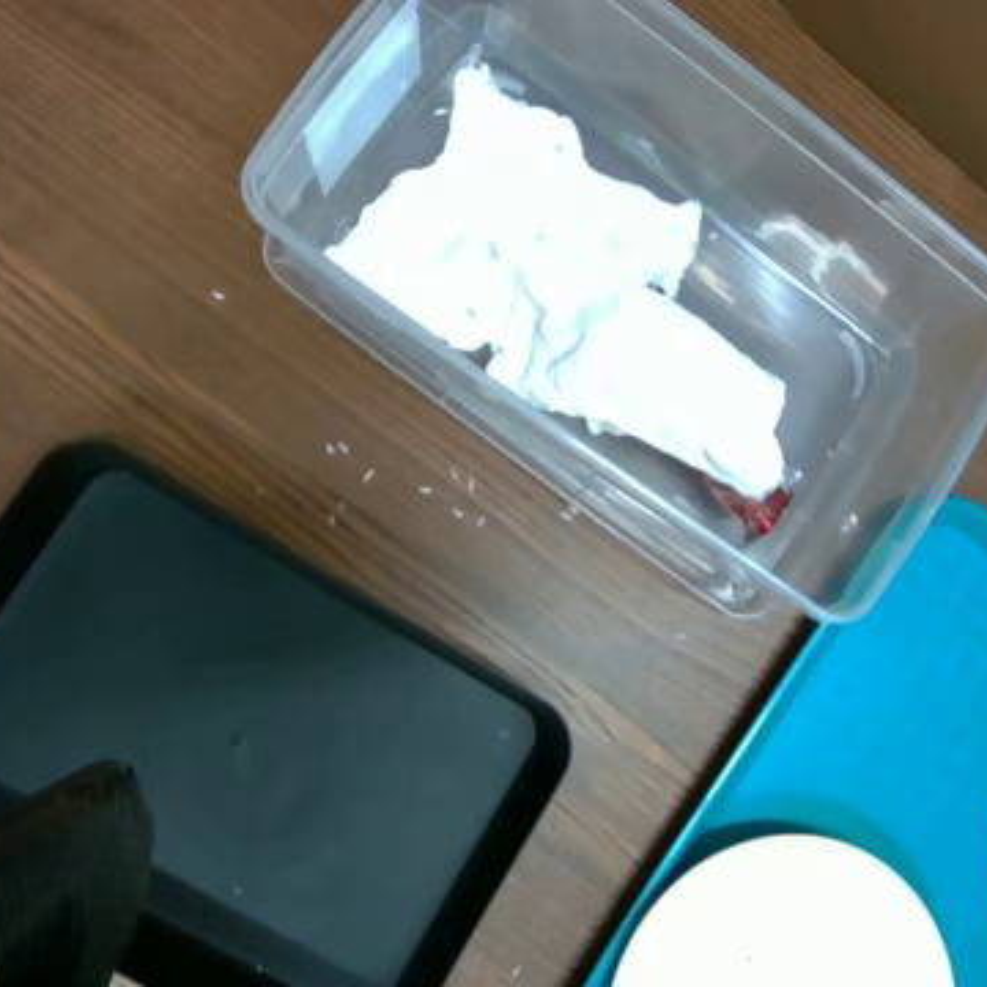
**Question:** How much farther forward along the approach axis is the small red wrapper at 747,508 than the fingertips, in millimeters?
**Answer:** roughly 322 mm

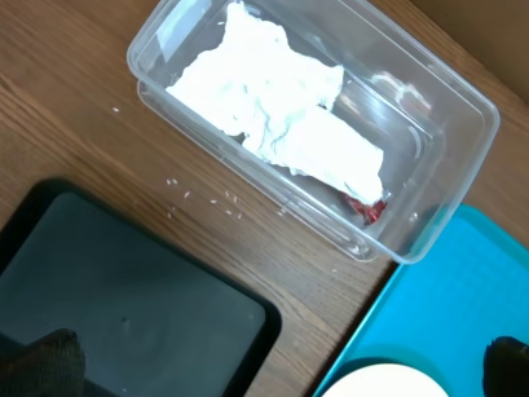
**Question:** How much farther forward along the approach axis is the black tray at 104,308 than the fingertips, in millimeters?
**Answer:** roughly 258 mm

